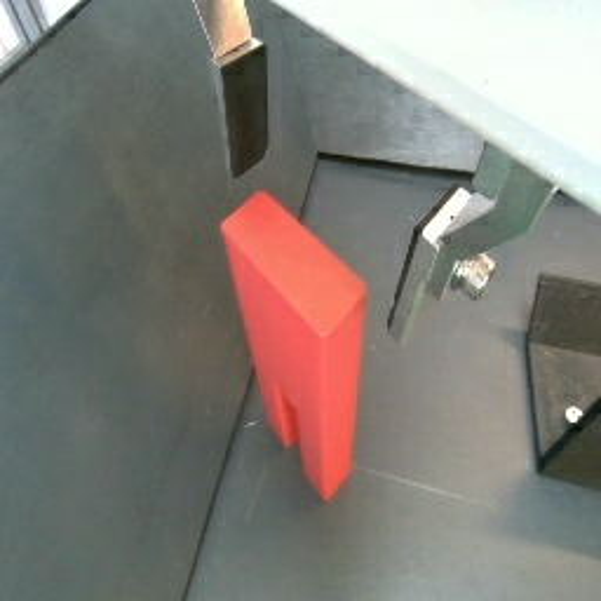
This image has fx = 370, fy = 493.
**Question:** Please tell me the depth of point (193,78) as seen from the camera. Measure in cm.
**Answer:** 31 centimetres.

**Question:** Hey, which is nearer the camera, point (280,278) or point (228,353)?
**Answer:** Point (280,278).

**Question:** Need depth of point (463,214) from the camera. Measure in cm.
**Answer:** 10 centimetres.

